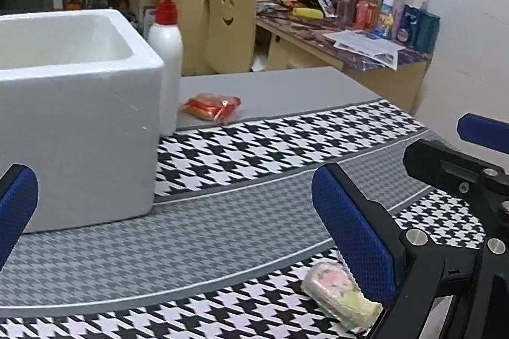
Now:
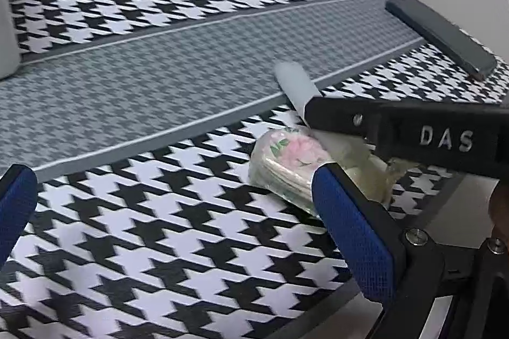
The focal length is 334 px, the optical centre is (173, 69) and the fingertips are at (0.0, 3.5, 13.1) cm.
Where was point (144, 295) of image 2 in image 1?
out of view
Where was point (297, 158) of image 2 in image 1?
[332, 282]
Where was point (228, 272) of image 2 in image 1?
out of view
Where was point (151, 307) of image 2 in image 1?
out of view
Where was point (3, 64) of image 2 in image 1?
[142, 207]
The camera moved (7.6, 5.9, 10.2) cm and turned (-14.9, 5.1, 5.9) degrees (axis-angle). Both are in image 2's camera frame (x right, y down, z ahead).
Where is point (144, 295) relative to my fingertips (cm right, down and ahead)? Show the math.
Match in image 1: out of view, so can't triangulate
Depth ≈ 11.8 cm
Right of the camera ≈ -1.3 cm
Down from the camera ≈ 9.6 cm
Offset = (right, down, depth) - fingertips = (-1.3, 9.6, 11.8) - (0.0, 3.5, 13.1) = (-1.3, 6.1, -1.3) cm
Between the fingers? no
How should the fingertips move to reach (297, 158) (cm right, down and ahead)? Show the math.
Match in image 1: (332, 282)
Lens distortion: too large to triangulate
Depth ≈ 14.8 cm
Right of the camera ≈ 6.0 cm
Down from the camera ≈ 4.3 cm
Offset = (right, down, depth) - fingertips = (6.0, 4.3, 14.8) - (0.0, 3.5, 13.1) = (6.0, 0.8, 1.7) cm
Between the fingers? no
